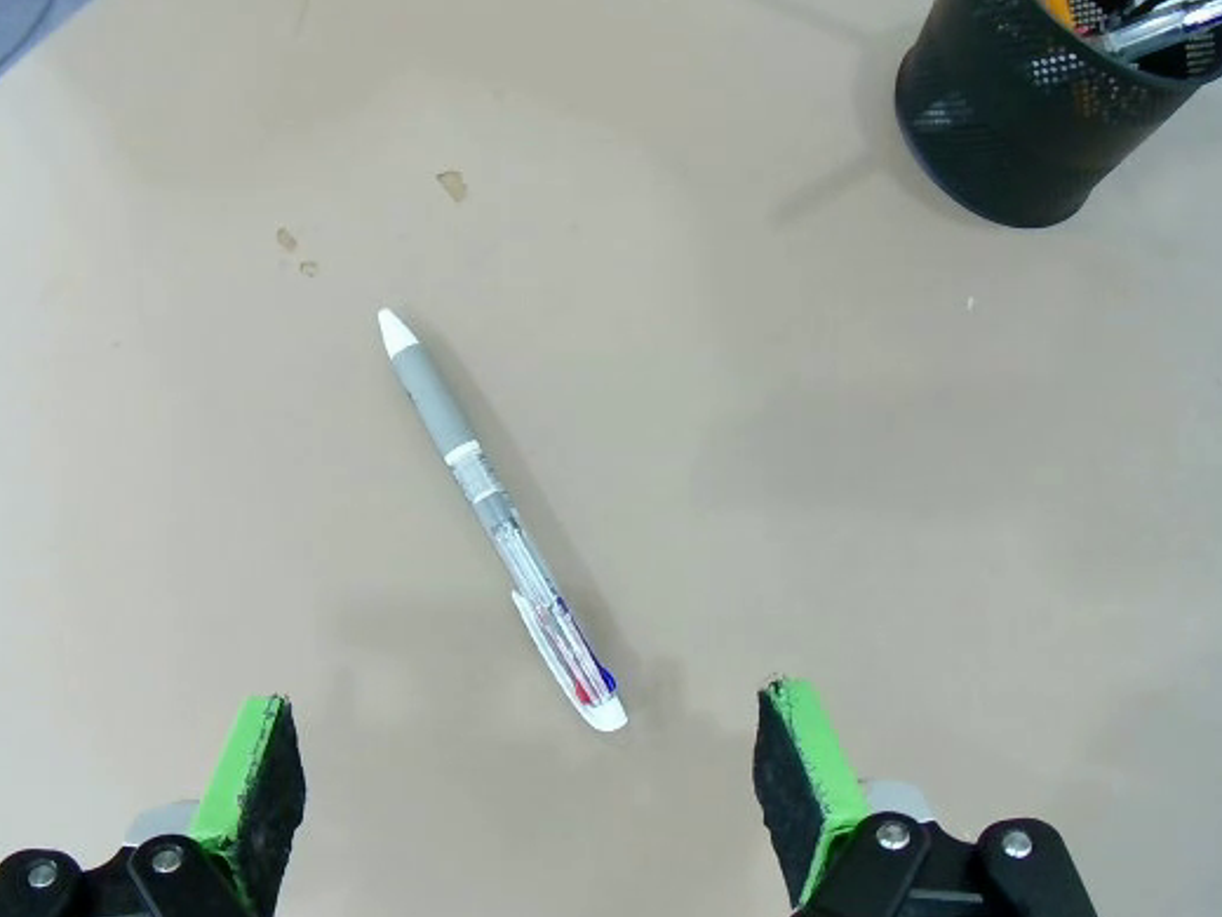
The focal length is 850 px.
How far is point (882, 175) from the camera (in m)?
0.24
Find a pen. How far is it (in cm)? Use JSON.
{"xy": [497, 520], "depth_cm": 24.2}
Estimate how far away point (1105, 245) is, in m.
0.23
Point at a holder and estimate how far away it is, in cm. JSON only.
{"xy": [1049, 90], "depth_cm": 16.8}
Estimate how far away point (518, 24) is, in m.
0.27
